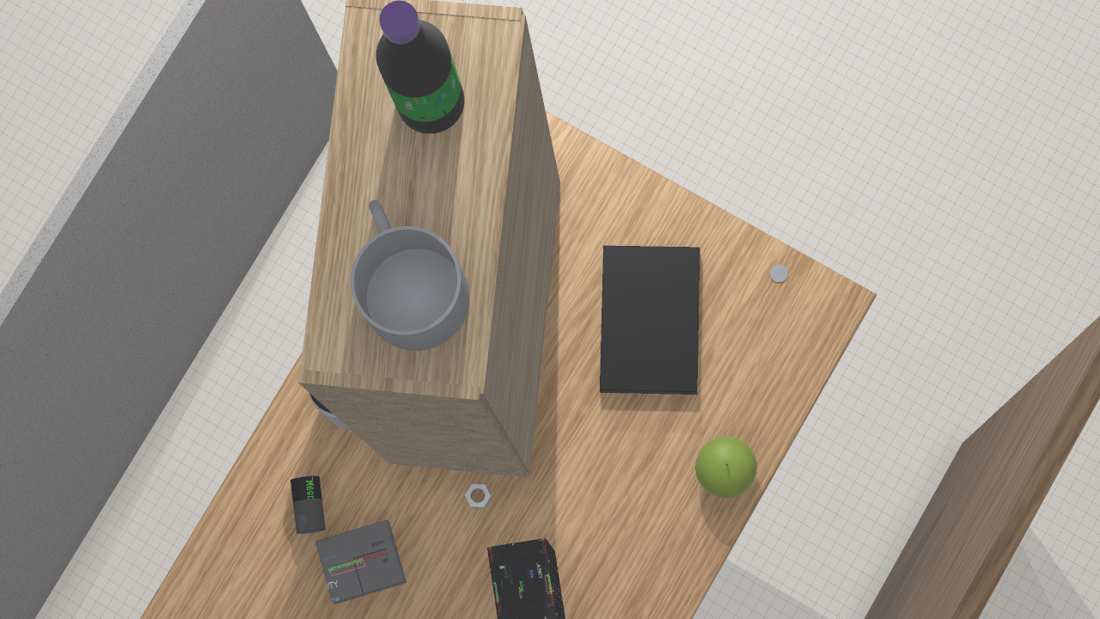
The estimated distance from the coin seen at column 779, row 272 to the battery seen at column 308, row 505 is 2 feet.
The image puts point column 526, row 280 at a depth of 7 feet.
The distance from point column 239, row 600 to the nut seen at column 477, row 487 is 1 foot.
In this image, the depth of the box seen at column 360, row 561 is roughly 8 feet.
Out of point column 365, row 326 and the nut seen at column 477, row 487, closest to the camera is point column 365, row 326.
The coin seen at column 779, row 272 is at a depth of 8 feet.
